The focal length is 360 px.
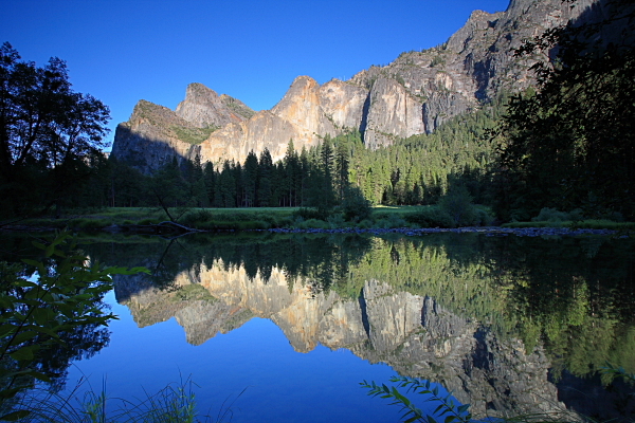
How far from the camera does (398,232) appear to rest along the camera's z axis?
32719mm

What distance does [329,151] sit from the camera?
220 ft

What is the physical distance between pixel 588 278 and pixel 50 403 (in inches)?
474

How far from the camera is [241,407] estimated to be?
4.04 metres

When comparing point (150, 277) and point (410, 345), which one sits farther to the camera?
point (150, 277)

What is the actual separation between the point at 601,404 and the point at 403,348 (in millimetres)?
2601

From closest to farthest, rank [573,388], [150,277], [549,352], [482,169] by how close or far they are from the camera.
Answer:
[573,388] → [549,352] → [150,277] → [482,169]

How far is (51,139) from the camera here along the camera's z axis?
953 cm

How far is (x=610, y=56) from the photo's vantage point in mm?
4391

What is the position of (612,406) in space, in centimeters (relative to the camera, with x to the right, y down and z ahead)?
(307, 203, 376)

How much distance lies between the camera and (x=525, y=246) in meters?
18.4

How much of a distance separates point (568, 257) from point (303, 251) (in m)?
11.6

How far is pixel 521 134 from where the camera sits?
5.18 m

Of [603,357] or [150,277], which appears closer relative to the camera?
[603,357]

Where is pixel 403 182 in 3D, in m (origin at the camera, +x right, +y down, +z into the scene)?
(18.79, -6.34, 78.69)

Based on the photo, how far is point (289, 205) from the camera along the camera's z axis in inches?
2810

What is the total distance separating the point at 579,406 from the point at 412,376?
1.81 meters

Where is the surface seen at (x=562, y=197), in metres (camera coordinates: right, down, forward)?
(3.09, -0.18, 4.56)

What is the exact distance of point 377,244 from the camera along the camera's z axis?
2150 centimetres

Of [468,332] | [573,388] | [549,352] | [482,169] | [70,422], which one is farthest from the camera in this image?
[482,169]

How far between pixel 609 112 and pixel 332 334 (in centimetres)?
532

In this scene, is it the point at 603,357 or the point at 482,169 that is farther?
the point at 482,169

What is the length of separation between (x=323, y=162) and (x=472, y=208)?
34.6 metres
